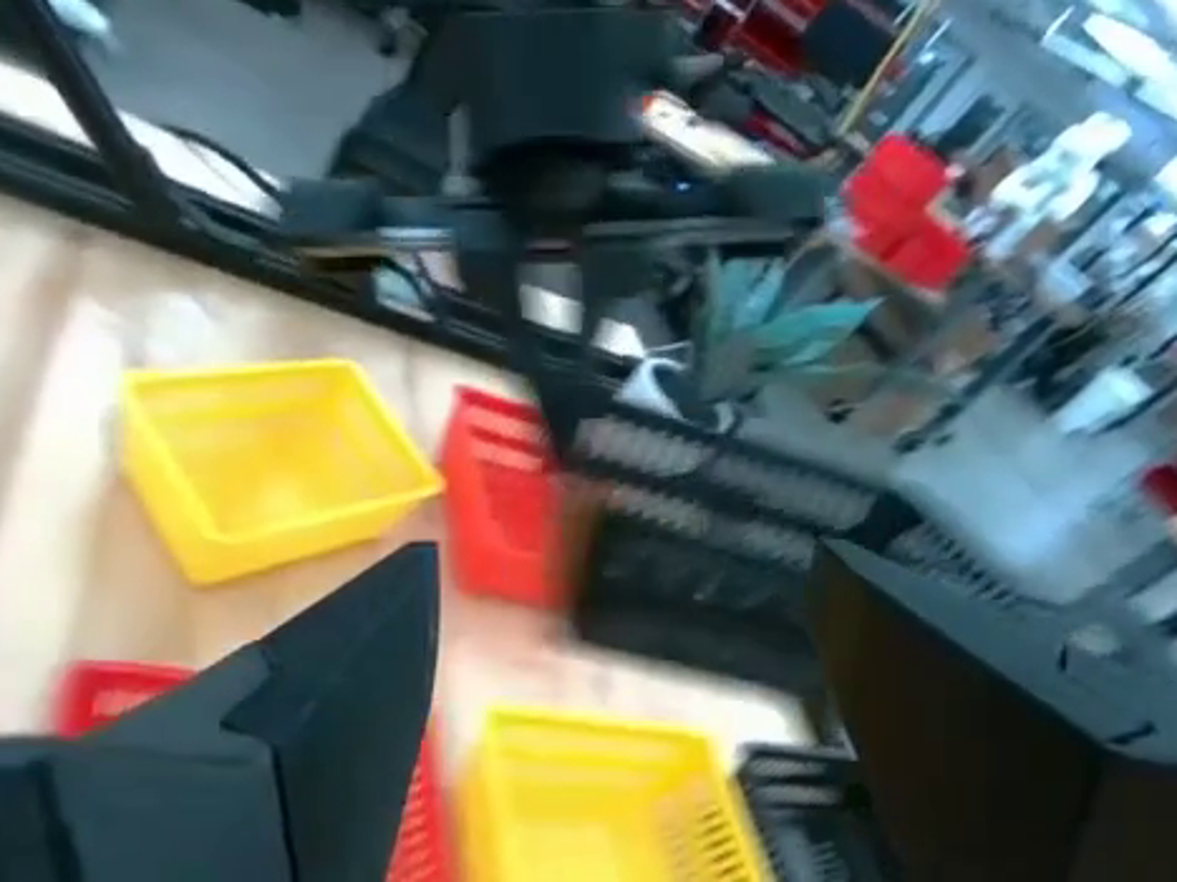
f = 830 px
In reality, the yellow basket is 0.160 meters wide.
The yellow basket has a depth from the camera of 0.504 meters.
